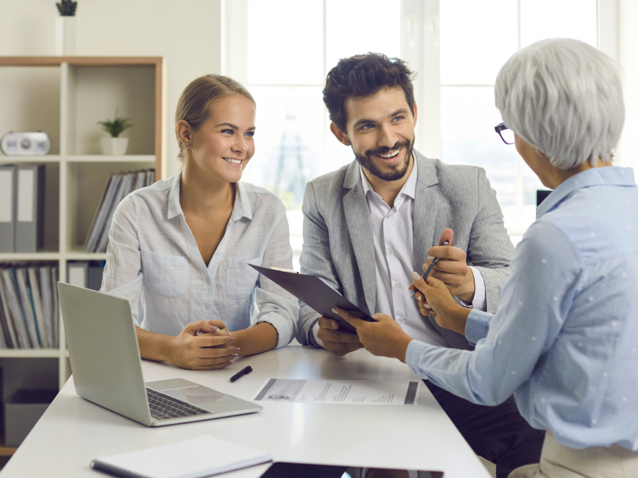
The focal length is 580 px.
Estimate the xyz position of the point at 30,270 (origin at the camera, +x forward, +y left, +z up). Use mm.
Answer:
(2406, 1214, -132)

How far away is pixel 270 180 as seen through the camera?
2.86 metres

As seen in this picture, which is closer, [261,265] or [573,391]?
[573,391]

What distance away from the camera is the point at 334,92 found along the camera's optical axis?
1735mm

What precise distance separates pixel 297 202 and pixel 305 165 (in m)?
0.19

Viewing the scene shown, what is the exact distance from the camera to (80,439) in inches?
35.8

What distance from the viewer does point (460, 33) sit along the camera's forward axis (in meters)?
2.84

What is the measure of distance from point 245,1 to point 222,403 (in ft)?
7.40

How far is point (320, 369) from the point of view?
4.38 feet

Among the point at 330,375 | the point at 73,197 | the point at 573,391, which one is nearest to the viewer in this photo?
the point at 573,391

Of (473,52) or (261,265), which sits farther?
(473,52)

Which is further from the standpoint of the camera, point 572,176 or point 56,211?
point 56,211

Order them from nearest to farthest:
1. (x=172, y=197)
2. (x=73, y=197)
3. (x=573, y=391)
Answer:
(x=573, y=391), (x=172, y=197), (x=73, y=197)

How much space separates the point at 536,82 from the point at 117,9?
223 centimetres

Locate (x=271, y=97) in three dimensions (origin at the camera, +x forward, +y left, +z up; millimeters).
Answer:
(2825, 234, 689)

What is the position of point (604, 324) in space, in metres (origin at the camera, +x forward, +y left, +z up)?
(0.83, -0.40, -0.12)

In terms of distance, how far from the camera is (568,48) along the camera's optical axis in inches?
35.2

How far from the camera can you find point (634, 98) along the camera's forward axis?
112 inches

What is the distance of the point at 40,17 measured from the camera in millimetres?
2576

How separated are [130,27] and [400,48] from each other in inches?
49.5

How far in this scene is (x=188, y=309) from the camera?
1635 millimetres

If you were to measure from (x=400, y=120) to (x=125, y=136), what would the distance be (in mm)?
1435

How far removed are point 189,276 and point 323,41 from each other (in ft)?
5.38
